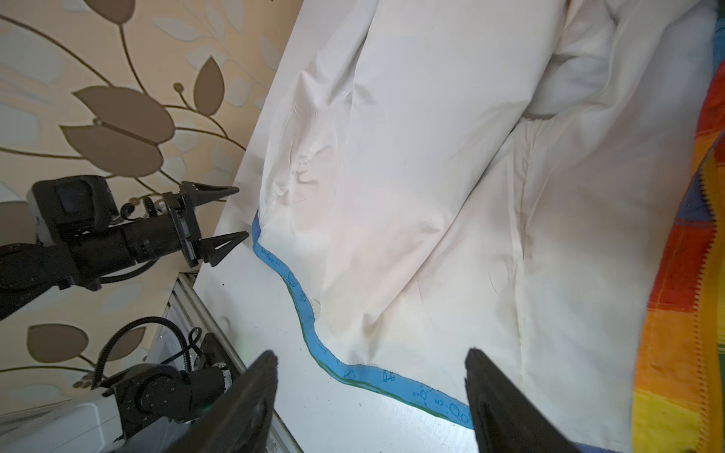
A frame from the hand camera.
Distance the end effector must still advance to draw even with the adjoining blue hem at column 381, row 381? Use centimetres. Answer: 11.0 cm ahead.
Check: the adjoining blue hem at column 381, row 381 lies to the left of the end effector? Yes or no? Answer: No.
